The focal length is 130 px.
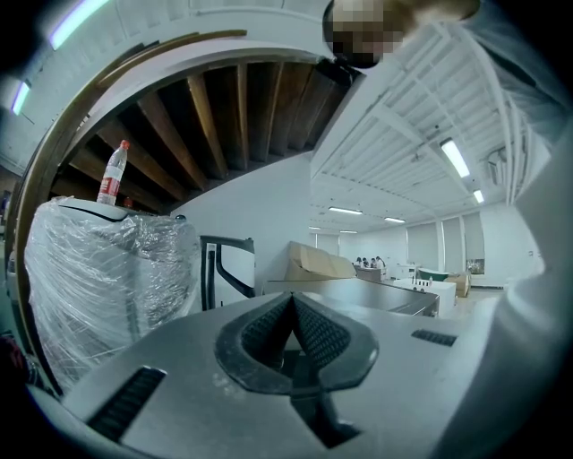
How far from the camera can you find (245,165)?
1388 millimetres

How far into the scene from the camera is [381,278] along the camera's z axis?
14.424 feet

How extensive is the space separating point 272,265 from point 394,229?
535.2cm

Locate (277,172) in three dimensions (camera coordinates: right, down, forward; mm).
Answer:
(-138, -695, 1630)

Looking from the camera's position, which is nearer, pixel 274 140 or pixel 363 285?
pixel 363 285

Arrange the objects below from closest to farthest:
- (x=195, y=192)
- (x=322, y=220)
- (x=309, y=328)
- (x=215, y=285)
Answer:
(x=309, y=328) < (x=215, y=285) < (x=195, y=192) < (x=322, y=220)

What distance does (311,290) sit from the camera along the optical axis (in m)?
0.538

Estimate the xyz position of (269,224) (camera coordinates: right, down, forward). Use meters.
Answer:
(-0.213, -0.037, 1.576)

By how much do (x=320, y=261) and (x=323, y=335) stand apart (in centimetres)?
105.3

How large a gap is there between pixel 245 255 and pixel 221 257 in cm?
18.5

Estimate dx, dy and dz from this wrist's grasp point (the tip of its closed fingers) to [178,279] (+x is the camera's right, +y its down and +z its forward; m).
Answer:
(-0.315, 0.092, 0.196)

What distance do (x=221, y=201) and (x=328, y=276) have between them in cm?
133.6

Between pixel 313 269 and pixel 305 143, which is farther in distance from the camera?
pixel 305 143

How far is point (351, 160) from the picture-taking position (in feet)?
6.553

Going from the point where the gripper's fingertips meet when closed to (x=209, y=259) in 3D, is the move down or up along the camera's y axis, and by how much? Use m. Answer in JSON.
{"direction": "down", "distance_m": 0.177}

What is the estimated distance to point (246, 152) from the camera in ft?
4.098

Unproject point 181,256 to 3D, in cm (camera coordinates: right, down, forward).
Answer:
(-31.8, 8.7, 33.7)

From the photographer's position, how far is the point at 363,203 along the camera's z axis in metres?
3.484

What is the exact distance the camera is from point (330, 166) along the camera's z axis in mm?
2209

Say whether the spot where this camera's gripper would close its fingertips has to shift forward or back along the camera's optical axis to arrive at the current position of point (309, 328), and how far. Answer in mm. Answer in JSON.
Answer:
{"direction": "back", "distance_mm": 28}

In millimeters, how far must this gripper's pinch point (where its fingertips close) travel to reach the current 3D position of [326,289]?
523

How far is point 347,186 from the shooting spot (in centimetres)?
274.4

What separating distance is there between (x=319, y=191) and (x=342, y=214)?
1.613 metres

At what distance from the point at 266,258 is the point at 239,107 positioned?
56.42 inches

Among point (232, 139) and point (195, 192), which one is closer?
point (232, 139)

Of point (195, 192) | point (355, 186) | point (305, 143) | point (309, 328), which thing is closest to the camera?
point (309, 328)

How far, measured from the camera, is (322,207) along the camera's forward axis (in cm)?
394.9
